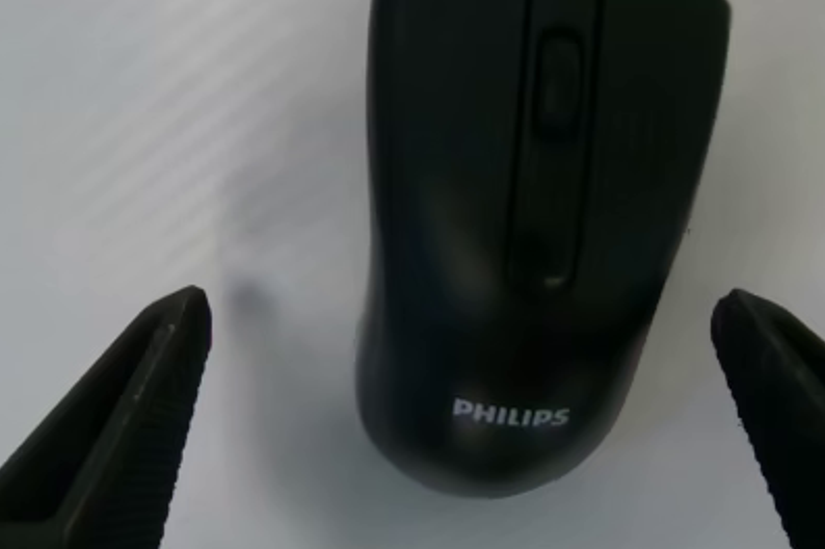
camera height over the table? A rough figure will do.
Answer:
about 137 millimetres
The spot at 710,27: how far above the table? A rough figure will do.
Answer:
about 23 millimetres
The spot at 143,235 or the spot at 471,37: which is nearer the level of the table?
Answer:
the spot at 143,235
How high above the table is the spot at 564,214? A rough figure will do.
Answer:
about 34 millimetres
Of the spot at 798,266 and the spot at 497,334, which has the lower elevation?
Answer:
the spot at 798,266
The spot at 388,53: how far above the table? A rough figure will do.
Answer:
about 24 millimetres
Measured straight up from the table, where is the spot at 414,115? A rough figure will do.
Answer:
about 29 millimetres
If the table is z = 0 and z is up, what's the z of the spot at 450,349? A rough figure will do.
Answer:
about 35 millimetres
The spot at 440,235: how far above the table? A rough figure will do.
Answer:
about 33 millimetres
